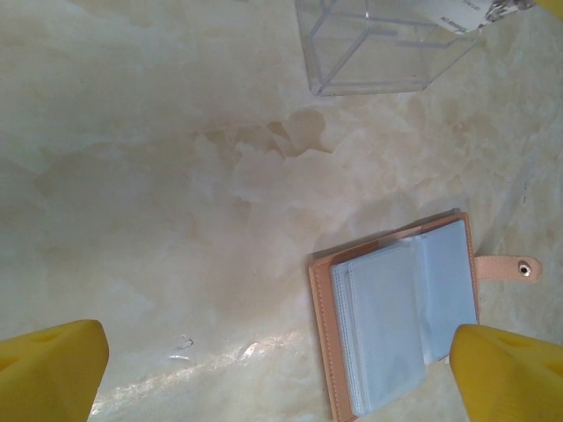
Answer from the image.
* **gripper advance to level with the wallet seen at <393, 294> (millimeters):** 108
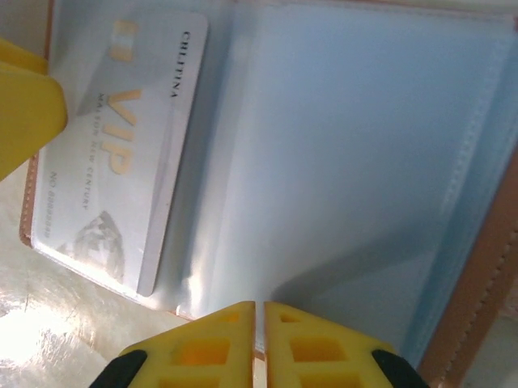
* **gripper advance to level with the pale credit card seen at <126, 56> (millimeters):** 37
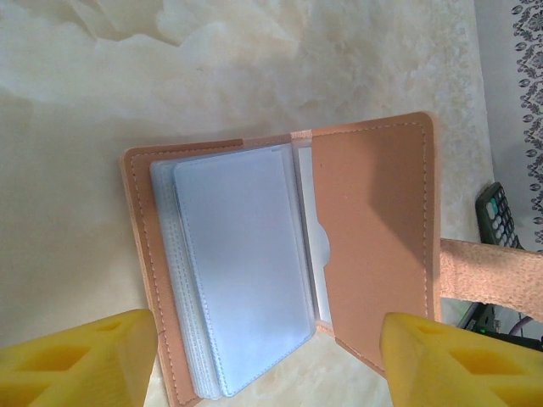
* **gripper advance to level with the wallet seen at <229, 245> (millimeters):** 41
